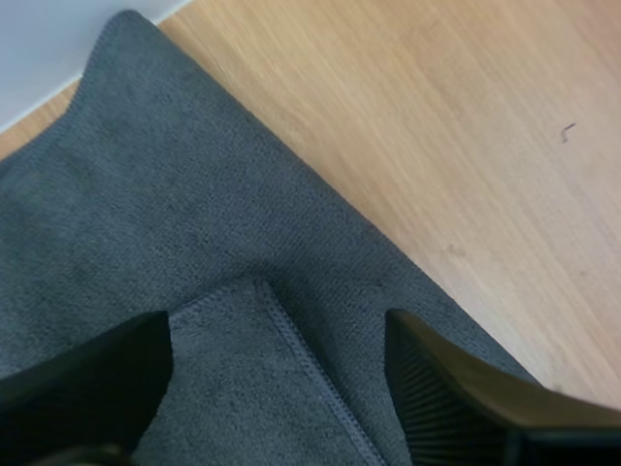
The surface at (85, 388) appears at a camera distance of 7.6 cm.
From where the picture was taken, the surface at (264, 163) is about 15.8 cm away.
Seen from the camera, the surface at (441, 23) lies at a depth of 16.6 cm.
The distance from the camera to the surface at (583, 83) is 15.9 cm.
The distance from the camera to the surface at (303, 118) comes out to 17.0 cm.
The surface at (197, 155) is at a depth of 16.2 cm.
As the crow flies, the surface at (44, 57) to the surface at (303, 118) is 11.4 cm.
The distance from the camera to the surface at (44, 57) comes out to 16.0 cm.
